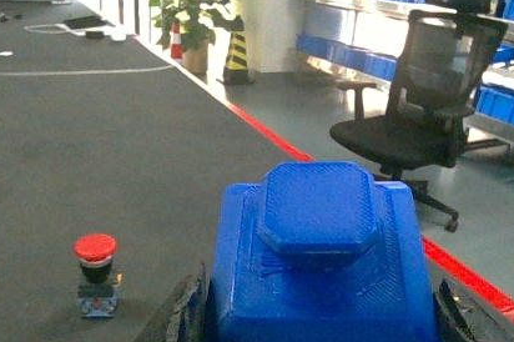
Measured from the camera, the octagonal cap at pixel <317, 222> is 0.084m away.
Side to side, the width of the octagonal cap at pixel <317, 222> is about 0.019m.
